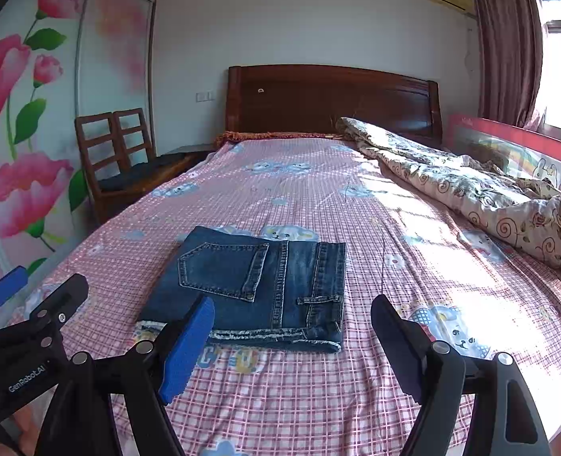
From the lens, the spot at (278, 74) is about 1676 mm away.
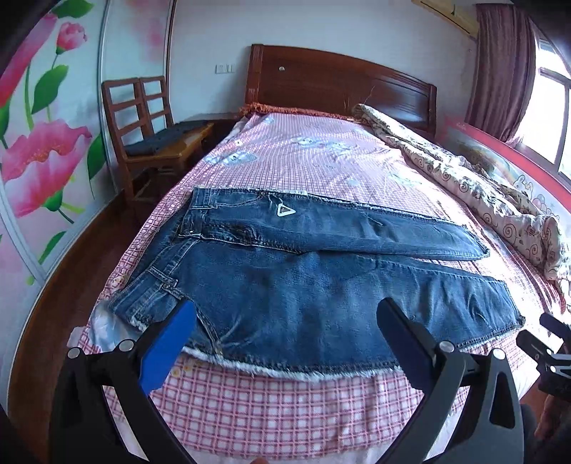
From the lens, the spot at (296, 231) is about 410 mm away.
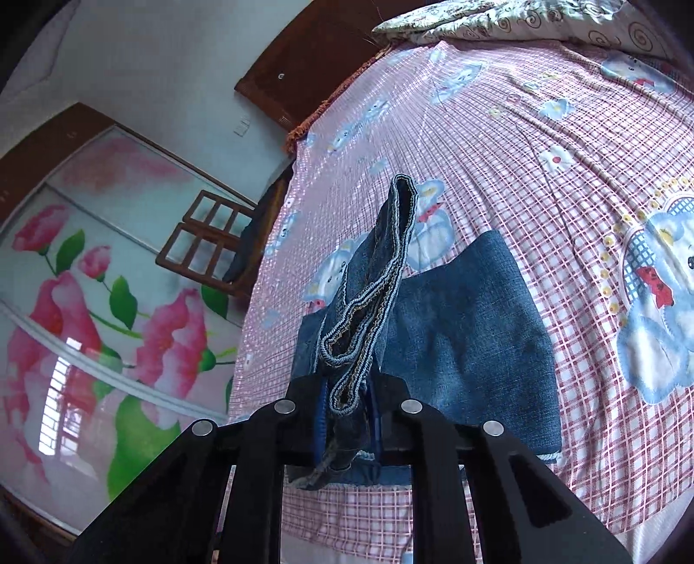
From the lens, the spot at (400, 90) is about 651 mm away.
